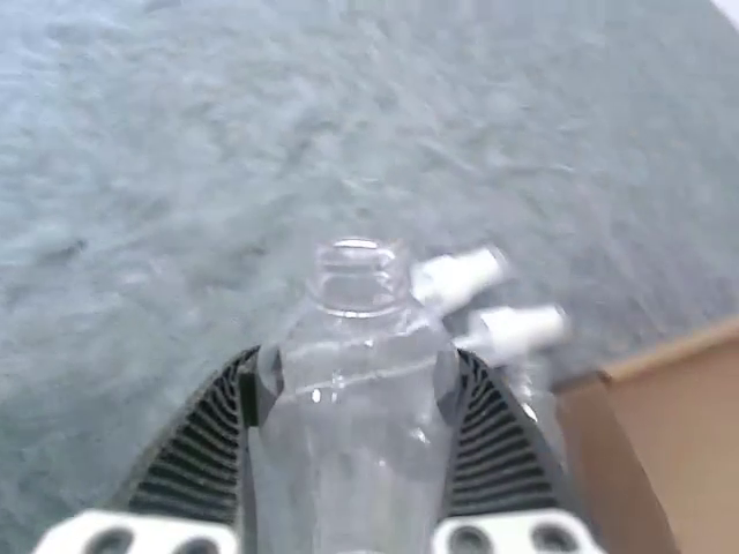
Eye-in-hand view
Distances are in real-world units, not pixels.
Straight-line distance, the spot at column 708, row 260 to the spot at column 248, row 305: 24.6 centimetres.
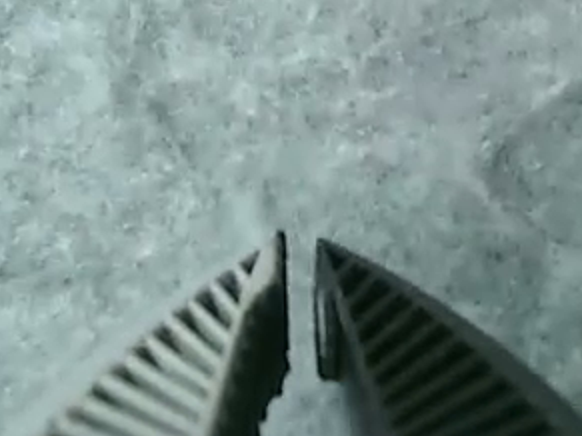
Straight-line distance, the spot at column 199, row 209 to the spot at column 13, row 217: 3.7 centimetres.
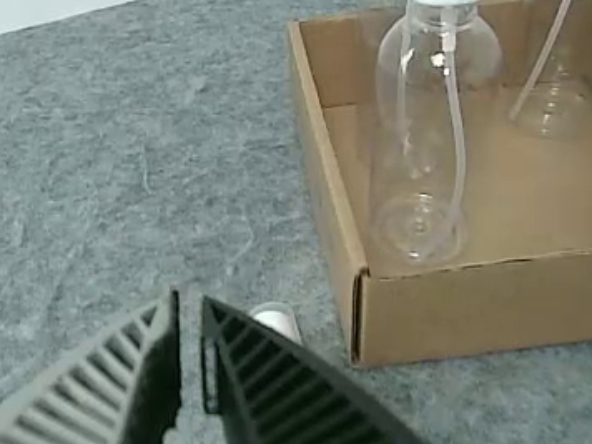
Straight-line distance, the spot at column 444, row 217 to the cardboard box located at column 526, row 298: 6.4 centimetres.
